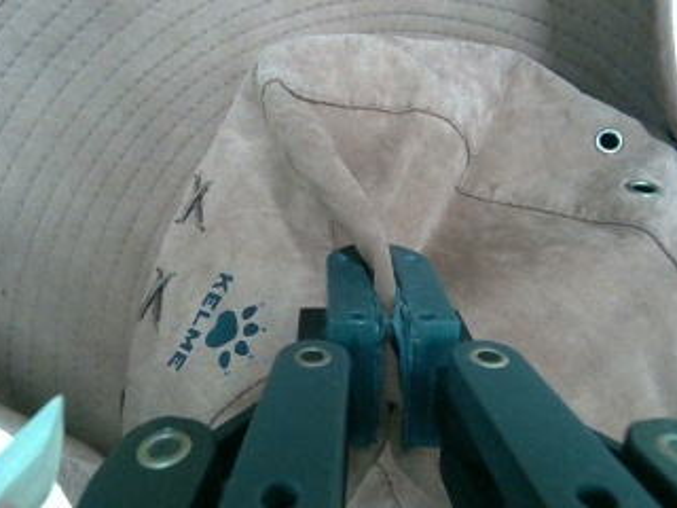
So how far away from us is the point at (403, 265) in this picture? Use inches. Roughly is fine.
approx. 4 in
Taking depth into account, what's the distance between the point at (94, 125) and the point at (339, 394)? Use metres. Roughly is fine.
approx. 0.19 m
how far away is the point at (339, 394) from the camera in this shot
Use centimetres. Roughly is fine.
approx. 6 cm
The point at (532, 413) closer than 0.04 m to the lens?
no
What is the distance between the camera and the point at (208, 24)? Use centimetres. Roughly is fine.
approx. 21 cm
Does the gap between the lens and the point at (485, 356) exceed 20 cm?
no
